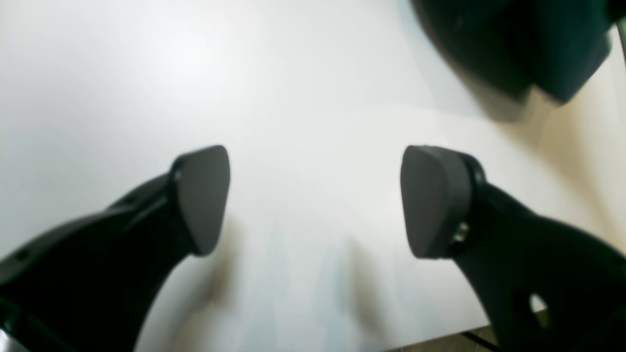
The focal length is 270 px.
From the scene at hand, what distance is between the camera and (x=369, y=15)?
7.87 inches

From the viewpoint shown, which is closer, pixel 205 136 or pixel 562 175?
pixel 205 136

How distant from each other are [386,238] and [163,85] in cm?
17.1

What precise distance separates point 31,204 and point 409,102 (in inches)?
9.27

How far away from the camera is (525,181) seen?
0.799ft

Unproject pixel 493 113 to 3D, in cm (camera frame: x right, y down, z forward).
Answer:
(15.7, -5.9, 23.7)

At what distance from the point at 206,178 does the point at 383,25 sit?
19.0cm

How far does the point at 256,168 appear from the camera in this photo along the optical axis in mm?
163

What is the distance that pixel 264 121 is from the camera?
167mm

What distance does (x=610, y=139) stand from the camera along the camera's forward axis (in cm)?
29.9

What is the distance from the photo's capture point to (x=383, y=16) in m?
0.204

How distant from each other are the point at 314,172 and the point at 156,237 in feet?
0.383

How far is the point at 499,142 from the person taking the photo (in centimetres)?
23.6

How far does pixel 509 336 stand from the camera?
0.064 meters

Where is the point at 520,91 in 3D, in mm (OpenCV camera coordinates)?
(194, -84, 253)

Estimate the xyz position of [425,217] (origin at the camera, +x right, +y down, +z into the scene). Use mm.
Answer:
(32, 12, 80)

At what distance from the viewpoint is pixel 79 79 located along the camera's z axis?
135 millimetres

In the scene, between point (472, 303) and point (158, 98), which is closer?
point (158, 98)

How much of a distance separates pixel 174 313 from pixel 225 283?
0.029 meters

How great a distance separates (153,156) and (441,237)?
0.146 m

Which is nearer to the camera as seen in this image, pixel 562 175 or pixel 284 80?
pixel 284 80
